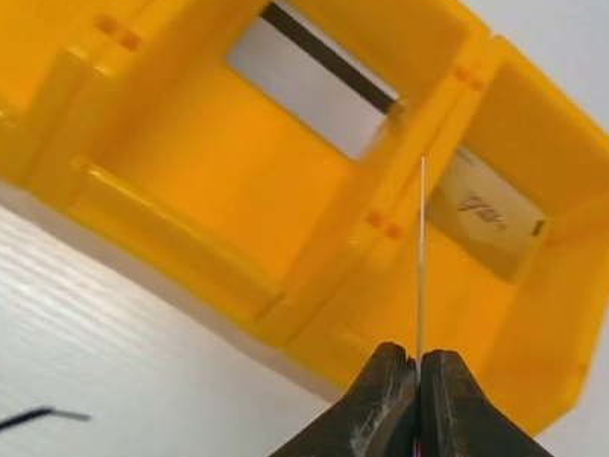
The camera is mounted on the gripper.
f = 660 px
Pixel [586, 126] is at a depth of 33 centimeters.
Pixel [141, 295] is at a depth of 31 centimeters.
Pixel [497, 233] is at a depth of 38 centimeters.
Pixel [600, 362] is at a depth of 39 centimeters.
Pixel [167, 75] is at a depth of 32 centimeters.
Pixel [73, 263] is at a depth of 31 centimeters.
